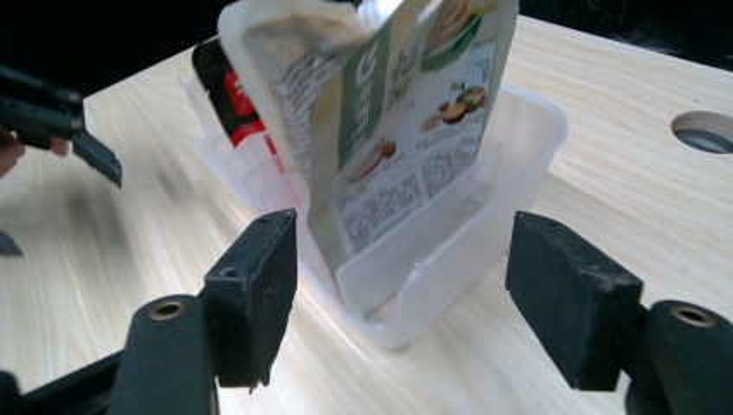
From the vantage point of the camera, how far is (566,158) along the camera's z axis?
29.0 centimetres

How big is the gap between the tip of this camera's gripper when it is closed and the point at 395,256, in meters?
0.100

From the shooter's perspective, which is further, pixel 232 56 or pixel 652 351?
pixel 232 56

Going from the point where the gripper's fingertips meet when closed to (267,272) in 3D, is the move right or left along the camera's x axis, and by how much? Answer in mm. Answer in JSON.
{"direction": "left", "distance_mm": 29}

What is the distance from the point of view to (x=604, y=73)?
1.139 feet

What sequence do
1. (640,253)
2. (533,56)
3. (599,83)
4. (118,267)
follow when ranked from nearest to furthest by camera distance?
(640,253) → (118,267) → (599,83) → (533,56)

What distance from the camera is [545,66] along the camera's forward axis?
0.369 meters

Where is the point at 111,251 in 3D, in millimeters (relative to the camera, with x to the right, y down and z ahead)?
(-208, 36, 304)

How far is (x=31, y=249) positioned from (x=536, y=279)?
15.89 inches

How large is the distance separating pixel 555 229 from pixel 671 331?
0.031 metres

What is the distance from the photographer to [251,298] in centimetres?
6.8

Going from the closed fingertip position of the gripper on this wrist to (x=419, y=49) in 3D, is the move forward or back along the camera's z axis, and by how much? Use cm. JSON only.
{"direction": "forward", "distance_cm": 3.4}

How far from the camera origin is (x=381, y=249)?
0.194m

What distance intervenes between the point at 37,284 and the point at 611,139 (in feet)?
1.532

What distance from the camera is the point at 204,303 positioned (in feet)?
0.225

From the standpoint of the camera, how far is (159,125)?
414mm

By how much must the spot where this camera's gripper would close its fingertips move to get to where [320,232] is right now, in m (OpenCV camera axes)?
(-0.030, 0.005, 0.064)

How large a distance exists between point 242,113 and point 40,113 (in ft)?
0.514

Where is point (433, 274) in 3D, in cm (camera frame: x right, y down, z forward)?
(3.0, 3.0, 16.7)

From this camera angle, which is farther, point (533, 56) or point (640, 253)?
point (533, 56)

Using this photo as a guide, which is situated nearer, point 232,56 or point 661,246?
point 232,56

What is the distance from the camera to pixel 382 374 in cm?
21.0

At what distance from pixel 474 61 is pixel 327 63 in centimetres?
6.9

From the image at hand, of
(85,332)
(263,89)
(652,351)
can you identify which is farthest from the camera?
(85,332)

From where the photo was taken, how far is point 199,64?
18.3 cm

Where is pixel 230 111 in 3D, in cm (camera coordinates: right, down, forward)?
(-7.7, -5.4, 21.2)

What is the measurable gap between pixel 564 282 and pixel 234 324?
6.5cm
